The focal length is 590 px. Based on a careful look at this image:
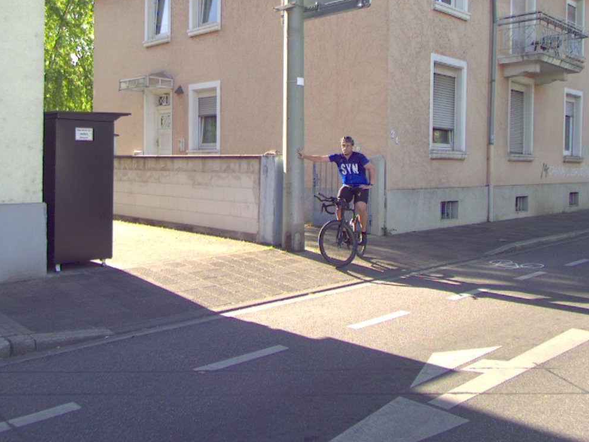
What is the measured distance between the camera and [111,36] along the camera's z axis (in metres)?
18.9

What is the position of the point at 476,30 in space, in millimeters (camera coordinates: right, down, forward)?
(4387, -4495, 15157)

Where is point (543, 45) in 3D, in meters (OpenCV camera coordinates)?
(7.12, -4.94, 18.35)

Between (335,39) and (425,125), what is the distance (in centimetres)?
267

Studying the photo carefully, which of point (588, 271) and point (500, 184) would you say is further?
point (500, 184)

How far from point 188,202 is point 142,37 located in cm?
858

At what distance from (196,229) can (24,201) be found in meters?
4.89

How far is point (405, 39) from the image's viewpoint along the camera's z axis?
12709mm

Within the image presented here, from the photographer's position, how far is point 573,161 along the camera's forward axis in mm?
20642

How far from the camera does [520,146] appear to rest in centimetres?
1804

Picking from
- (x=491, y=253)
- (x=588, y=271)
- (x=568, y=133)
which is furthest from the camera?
(x=568, y=133)

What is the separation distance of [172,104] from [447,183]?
310 inches

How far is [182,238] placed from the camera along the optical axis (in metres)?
10.2

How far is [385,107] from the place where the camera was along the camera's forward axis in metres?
12.5

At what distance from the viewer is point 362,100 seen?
1288 centimetres

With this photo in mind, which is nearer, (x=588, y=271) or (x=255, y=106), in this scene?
(x=588, y=271)

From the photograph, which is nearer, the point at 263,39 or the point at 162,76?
the point at 263,39

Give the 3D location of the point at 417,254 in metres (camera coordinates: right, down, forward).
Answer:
(1.99, 0.52, 10.57)

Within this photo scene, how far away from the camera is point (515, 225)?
48.8 ft

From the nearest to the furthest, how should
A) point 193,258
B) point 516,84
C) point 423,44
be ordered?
point 193,258, point 423,44, point 516,84

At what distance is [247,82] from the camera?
49.0 ft

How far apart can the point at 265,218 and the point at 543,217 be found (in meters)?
9.95

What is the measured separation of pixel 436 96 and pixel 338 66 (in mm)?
2527
